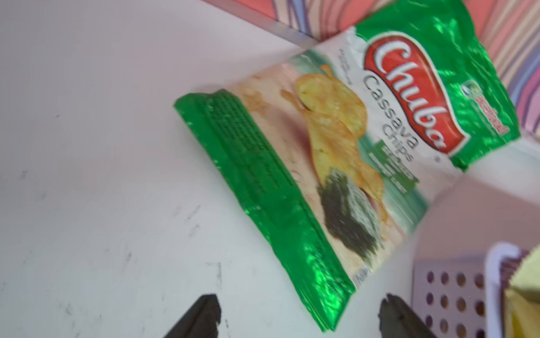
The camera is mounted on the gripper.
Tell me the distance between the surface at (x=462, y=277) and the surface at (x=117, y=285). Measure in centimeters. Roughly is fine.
22
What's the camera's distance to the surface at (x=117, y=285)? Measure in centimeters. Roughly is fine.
17
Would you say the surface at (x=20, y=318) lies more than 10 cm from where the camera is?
yes
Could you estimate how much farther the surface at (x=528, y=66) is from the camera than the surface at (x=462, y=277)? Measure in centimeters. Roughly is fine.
8
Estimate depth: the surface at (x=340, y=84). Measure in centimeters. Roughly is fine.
24
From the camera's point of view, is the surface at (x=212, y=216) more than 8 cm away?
yes
